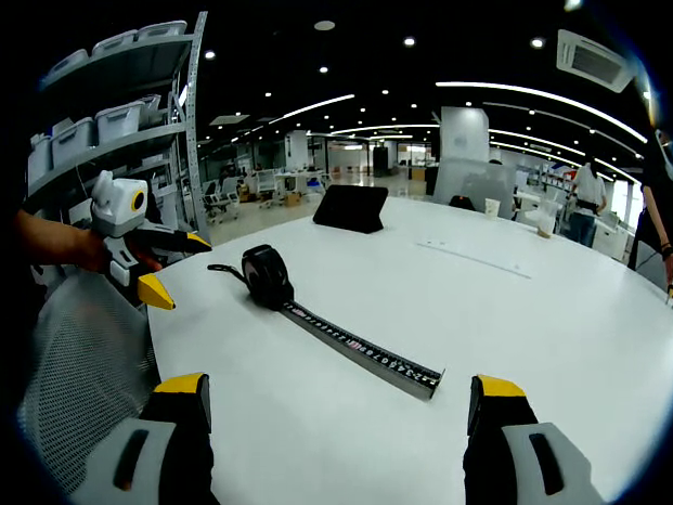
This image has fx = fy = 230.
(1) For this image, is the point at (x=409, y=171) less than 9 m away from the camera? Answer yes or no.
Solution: yes
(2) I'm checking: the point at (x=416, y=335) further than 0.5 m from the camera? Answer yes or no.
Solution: no
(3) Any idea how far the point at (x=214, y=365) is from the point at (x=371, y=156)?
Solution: As the crow flies, the point at (x=214, y=365) to the point at (x=371, y=156) is 5.45 m.
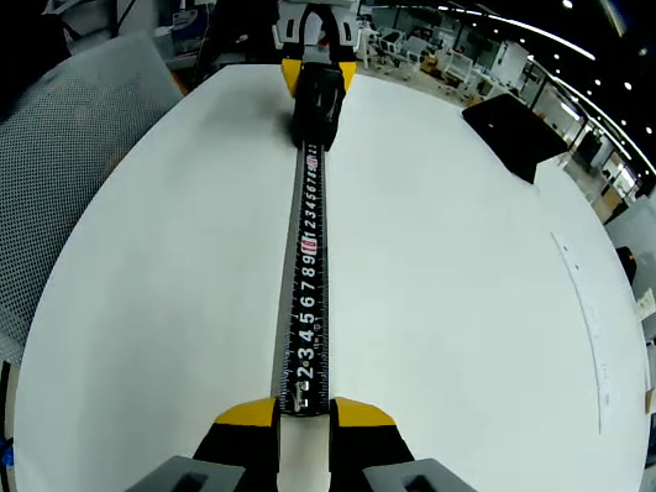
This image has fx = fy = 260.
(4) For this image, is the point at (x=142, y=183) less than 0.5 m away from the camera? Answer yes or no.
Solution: yes
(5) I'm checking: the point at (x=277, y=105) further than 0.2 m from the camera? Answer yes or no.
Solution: yes
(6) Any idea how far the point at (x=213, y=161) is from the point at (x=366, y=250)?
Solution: As the crow flies, the point at (x=213, y=161) to the point at (x=366, y=250) is 0.16 m.
